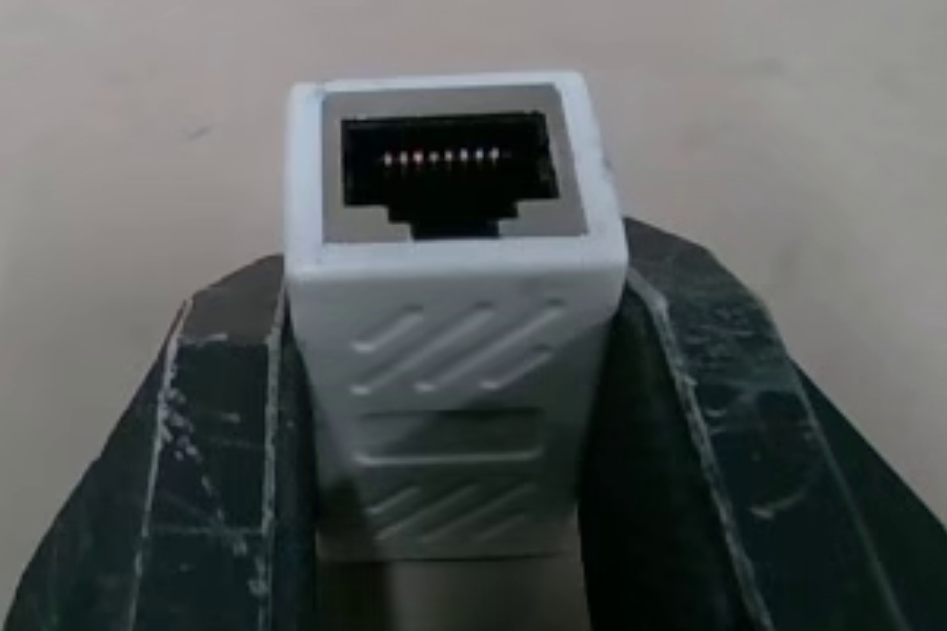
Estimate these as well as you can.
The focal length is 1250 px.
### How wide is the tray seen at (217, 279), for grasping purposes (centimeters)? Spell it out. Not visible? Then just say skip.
skip

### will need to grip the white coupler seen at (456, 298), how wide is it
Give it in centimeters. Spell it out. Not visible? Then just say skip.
Two centimetres.

